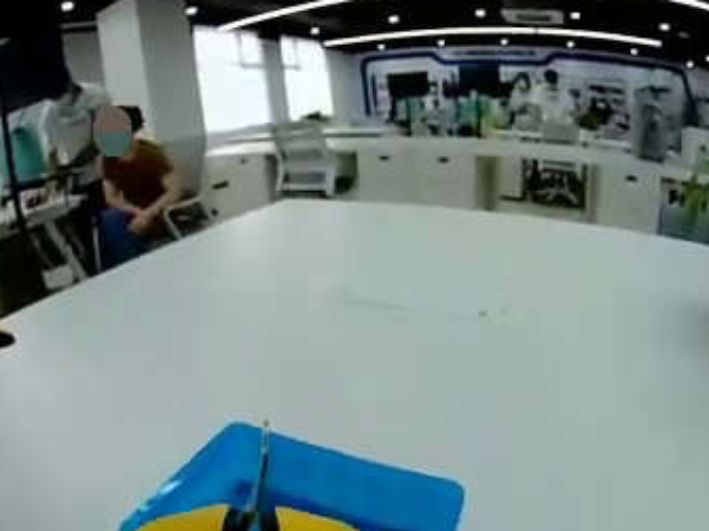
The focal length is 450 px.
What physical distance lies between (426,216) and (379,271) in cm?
37.3

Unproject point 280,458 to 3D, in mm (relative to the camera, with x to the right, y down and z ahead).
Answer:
(-46, 129, 278)

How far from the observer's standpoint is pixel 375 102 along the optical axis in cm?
592.5

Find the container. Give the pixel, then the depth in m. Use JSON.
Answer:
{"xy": [382, 500], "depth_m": 0.252}

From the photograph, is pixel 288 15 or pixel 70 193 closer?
pixel 70 193

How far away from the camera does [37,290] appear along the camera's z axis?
2.107 metres

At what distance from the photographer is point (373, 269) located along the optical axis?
726mm

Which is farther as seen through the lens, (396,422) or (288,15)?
(288,15)

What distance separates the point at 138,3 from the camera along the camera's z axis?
3.175 meters

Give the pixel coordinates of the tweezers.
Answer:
(257, 496)

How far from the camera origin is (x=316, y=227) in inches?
38.92

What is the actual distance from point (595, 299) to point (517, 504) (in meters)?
0.410

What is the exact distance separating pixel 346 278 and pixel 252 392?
0.309 metres

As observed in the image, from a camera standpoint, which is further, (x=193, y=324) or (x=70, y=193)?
(x=70, y=193)

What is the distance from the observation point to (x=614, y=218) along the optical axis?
2.263m

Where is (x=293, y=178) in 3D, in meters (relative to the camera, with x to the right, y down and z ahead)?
(-0.425, -0.623, 3.141)

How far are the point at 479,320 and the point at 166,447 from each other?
0.389m

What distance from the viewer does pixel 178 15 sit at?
361.4cm

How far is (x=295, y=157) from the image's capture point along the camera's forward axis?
3.080 m
